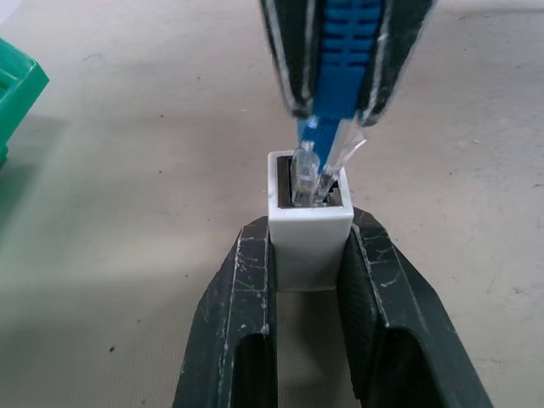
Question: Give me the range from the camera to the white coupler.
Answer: It's roughly 7.7cm from the lens.

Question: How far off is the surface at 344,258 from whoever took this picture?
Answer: Close to 8.0cm.

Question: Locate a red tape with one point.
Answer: I can't spot any red tape.

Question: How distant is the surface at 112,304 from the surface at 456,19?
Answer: It's about 20.2cm.

